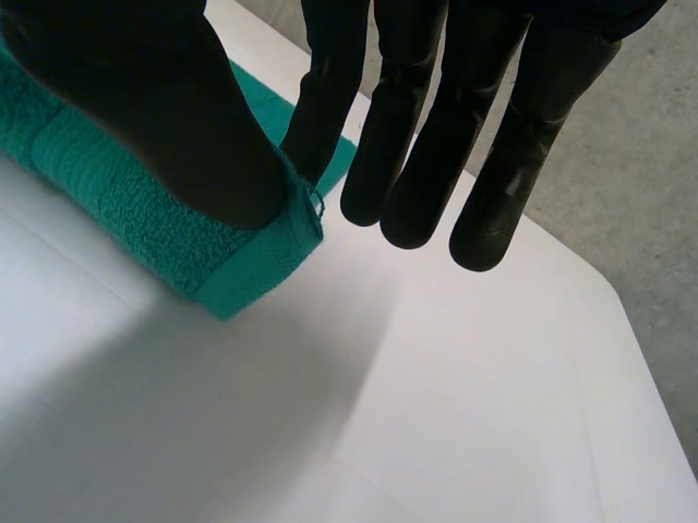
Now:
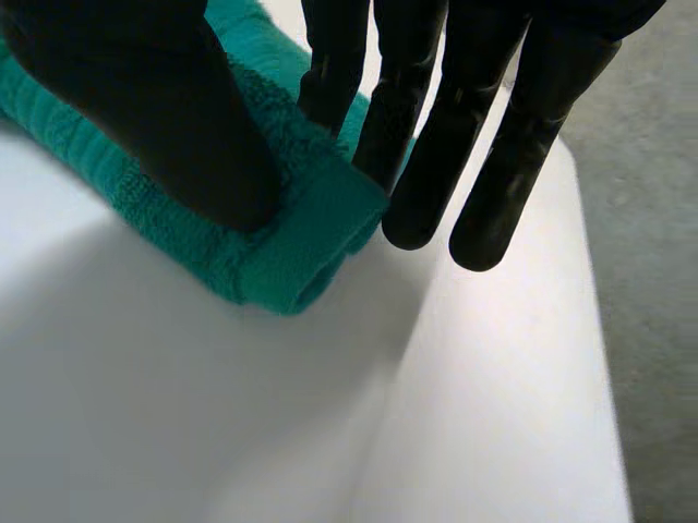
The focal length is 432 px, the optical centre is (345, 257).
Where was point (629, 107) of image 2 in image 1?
[662, 247]
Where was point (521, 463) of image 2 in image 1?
out of view
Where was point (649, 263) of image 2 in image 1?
[695, 377]
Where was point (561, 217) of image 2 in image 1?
[641, 388]
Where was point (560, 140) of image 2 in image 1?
[601, 274]
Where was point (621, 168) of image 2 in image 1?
[659, 296]
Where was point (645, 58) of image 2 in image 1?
[672, 210]
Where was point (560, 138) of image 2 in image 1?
[600, 273]
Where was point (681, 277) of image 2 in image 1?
out of view
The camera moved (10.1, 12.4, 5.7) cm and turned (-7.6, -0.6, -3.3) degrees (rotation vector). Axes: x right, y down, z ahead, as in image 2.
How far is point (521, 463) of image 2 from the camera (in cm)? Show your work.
Match in image 1: out of view, so can't triangulate
Depth by eye ≈ 18.3 cm
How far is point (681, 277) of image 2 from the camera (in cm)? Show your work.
Match in image 1: out of view, so can't triangulate
Depth by eye ≈ 62.8 cm
